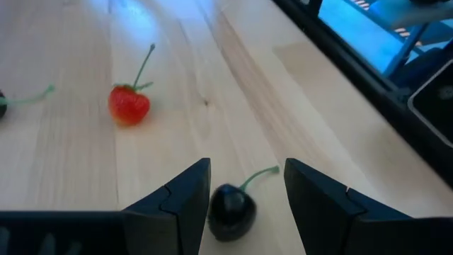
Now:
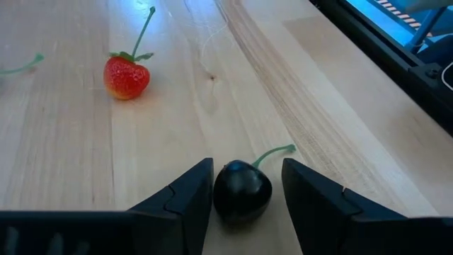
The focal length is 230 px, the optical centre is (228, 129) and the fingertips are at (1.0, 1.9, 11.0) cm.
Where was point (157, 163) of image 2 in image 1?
[157, 184]
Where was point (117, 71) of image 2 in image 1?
[121, 101]
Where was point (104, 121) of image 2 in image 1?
[109, 145]
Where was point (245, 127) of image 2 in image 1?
[235, 150]
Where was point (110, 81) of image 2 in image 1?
[114, 109]
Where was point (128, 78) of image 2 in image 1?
[130, 107]
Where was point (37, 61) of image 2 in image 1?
[48, 92]
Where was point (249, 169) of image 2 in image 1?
[237, 192]
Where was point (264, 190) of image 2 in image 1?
[250, 210]
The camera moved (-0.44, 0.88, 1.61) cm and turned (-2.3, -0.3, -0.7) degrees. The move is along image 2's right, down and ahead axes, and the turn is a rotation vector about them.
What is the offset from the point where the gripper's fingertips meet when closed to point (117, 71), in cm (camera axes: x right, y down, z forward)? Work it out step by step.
Same point in image 1: (121, 101)
Lens distortion: small
With the camera's turn undone = (121, 101) rotated by (2.3, 0.3, 0.7) degrees = (122, 90)
Parallax in y = 90 - 71 = 19 px
Pixels from centre = 90 - 129 = -39 px
Depth = (focal length × move down - pixels from centre × move ahead) / parallax = (230 × 0.88 - (-39) × 1.61) / 19 = (202.4 - (-62.79)) / 19 = 265.19 / 19 = 14.0 cm
Right of the camera = (x - centre x) × depth / focal length = (117 - 228) × 14.0 / 230 = -6.8 cm
Down from the camera = (y - centre y) × depth / focal length = (71 - 129) × 14.0 / 230 = -3.5 cm
From the fingertips = (right, down, depth) - fingertips = (-6.8, -3.5, 14.0) - (1.0, 1.9, 11.0) = (-7.8, -5.4, 3.0) cm
Would closing now pinch that exact spot? no
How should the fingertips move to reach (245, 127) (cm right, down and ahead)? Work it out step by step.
Same point in image 1: (235, 150)
Lens distortion: small
With the camera's turn undone = (235, 150) rotated by (2.3, 0.3, 0.7) degrees = (236, 141)
Parallax in y = 141 - 127 = 14 px
Pixels from centre = 141 - 129 = 12 px
Depth = (focal length × move down - pixels from centre × move ahead) / parallax = (230 × 0.88 - 12 × 1.61) / 14 = (202.4 - 19.32) / 14 = 183.08 / 14 = 13.1 cm
Right of the camera = (x - centre x) × depth / focal length = (245 - 228) × 13.1 / 230 = 1.0 cm
Down from the camera = (y - centre y) × depth / focal length = (127 - 129) × 13.1 / 230 = -0.1 cm
From the fingertips = (right, down, depth) - fingertips = (1.0, -0.1, 13.1) - (1.0, 1.9, 11.0) = (0.0, -2.0, 2.1) cm
Would closing now pinch that exact spot? no
